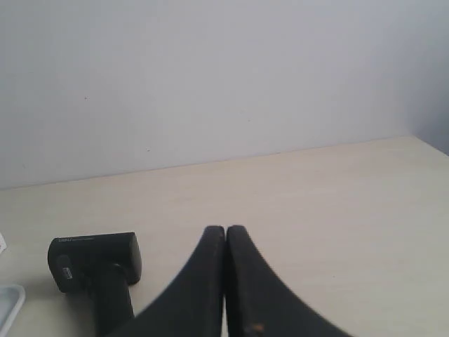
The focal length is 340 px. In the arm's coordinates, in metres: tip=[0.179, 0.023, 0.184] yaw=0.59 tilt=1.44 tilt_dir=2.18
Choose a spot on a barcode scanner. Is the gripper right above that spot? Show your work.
Barcode scanner: at (95, 263)
Spot straight below the gripper: below the picture
Offset right in the picture ≈ -0.167 m
Offset up in the picture ≈ 0.198 m
Picture right, in the arm's axes = (cos(yaw), sin(yaw)) = (cos(0.59), sin(0.59)) = (0.831, 0.556)
Picture up, in the arm's axes = (-sin(yaw), cos(yaw)) = (-0.556, 0.831)
Move = offset right × picture right + offset up × picture up = -0.167 × (0.831, 0.556) + 0.198 × (-0.556, 0.831) = (-0.249, 0.072) m
Goal = tip + move = (0.179, 0.023) + (-0.249, 0.072) = (-0.070, 0.095) m
Distance to move = √((-0.249)² + 0.072²) = 0.259 m
Lined up (within 0.02 m)? 0.259 ≥ 0.02, so no
